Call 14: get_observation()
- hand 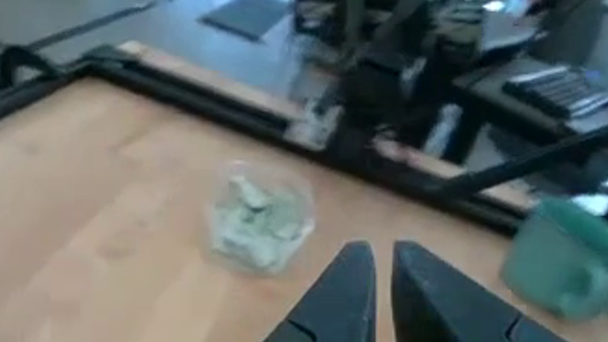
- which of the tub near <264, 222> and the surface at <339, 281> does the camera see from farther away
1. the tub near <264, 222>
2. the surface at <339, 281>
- 1. the tub near <264, 222>
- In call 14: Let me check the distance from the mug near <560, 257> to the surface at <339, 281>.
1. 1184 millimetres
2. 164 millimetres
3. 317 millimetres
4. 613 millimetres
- 4. 613 millimetres
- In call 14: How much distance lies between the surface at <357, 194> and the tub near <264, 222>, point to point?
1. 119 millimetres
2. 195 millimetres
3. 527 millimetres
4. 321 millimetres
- 2. 195 millimetres
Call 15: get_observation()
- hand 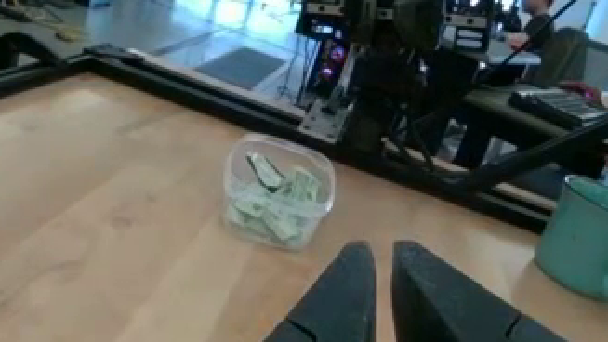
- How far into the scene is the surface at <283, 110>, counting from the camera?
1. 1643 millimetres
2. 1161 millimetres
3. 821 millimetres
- 3. 821 millimetres
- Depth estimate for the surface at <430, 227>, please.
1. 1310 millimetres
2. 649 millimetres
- 2. 649 millimetres
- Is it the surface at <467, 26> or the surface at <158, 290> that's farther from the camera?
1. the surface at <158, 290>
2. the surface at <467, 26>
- 2. the surface at <467, 26>
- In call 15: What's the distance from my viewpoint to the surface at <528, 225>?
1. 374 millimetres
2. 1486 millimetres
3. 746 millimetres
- 3. 746 millimetres
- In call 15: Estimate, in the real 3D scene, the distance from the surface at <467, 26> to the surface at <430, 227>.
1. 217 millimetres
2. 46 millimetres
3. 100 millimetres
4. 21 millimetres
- 1. 217 millimetres
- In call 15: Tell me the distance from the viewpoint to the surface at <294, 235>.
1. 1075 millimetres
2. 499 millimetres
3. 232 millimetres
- 2. 499 millimetres
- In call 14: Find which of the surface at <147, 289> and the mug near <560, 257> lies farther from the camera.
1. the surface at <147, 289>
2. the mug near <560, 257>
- 2. the mug near <560, 257>
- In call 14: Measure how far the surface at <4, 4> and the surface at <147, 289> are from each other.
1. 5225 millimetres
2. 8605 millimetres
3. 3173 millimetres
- 3. 3173 millimetres
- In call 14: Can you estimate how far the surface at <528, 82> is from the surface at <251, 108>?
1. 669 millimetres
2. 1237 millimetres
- 1. 669 millimetres
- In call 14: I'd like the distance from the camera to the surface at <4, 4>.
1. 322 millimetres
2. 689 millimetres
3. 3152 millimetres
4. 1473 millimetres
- 3. 3152 millimetres
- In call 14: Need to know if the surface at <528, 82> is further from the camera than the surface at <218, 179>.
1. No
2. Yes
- 2. Yes
